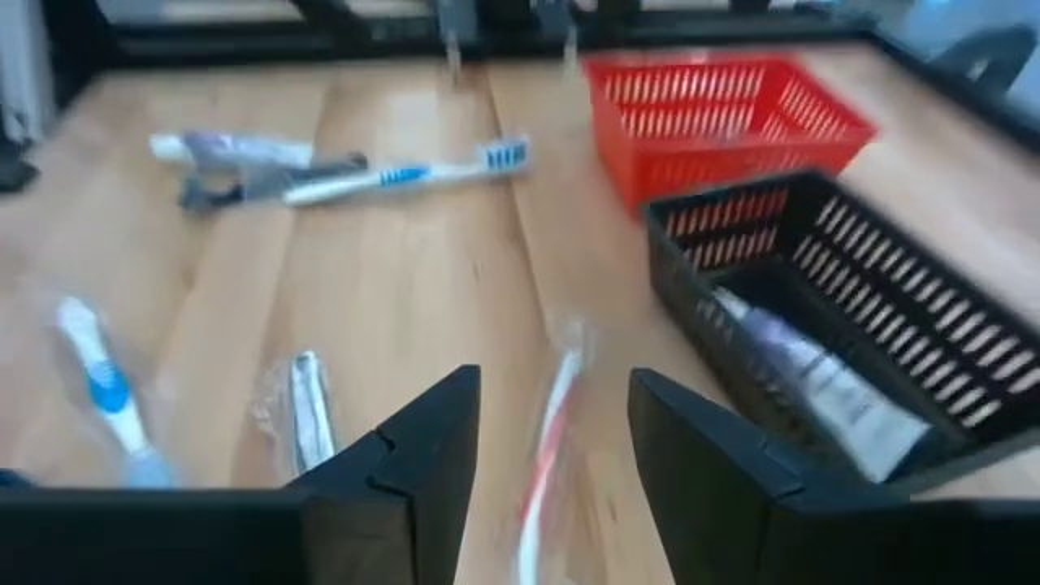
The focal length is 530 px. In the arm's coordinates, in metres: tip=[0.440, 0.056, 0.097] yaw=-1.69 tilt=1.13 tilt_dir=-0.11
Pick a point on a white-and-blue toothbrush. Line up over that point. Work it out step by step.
White-and-blue toothbrush: pixel (150, 472)
Spot straight below the gripper: (545, 563)
Error right in the picture ≈ -0.156 m
Error up in the picture ≈ 0.030 m
Picture right, in the arm's axes = (cos(yaw), sin(yaw)) = (cos(-1.69), sin(-1.69)) = (-0.119, -0.993)
Picture up, in the arm's axes = (-sin(yaw), cos(yaw)) = (0.993, -0.119)
Move = error right × picture right + error up × picture up = -0.156 × (-0.119, -0.993) + 0.030 × (0.993, -0.119) = (0.048, 0.151) m
New position = tip + move = (0.440, 0.056) + (0.048, 0.151) = (0.488, 0.207) m
Distance to move = √(0.048² + 0.151²) = 0.158 m
Lined up before the move (within 0.02 m)? 0.158 ≥ 0.02, so no
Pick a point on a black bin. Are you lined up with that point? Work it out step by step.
Black bin: pixel (777, 238)
Spot straight below the gripper: (545, 563)
Error right in the picture ≈ 0.133 m
Error up in the picture ≈ 0.165 m
Picture right, in the arm's axes = (cos(yaw), sin(yaw)) = (cos(-1.69), sin(-1.69)) = (-0.119, -0.993)
Picture up, in the arm's axes = (-sin(yaw), cos(yaw)) = (0.993, -0.119)
Move = error right × picture right + error up × picture up = 0.133 × (-0.119, -0.993) + 0.165 × (0.993, -0.119) = (0.148, -0.152) m
New position = tip + move = (0.440, 0.056) + (0.148, -0.152) = (0.588, -0.096) m
Distance to move = √(0.148² + (-0.152)²) = 0.212 m
Lined up (within 0.02 m)? 0.212 ≥ 0.02, so no
